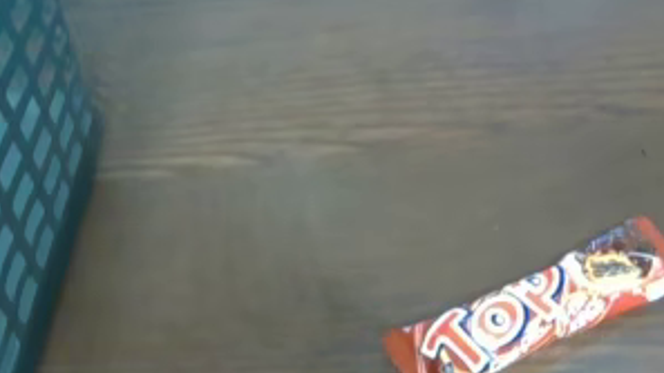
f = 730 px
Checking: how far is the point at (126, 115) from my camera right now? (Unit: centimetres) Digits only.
56.1
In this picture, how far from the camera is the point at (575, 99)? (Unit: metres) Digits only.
0.525
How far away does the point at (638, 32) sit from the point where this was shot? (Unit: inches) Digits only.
22.3
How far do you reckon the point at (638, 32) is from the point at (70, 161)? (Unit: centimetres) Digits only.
42.8
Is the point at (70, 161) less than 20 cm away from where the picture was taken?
no
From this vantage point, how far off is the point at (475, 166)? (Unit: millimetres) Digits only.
492
